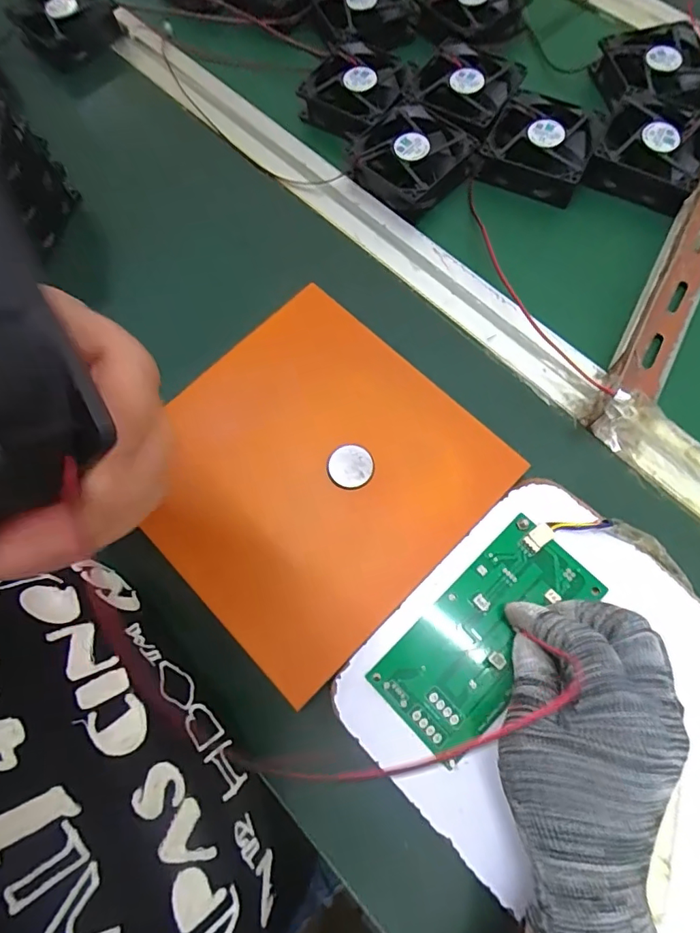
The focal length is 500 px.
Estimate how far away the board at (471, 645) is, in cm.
28.5
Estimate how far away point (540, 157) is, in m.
0.394
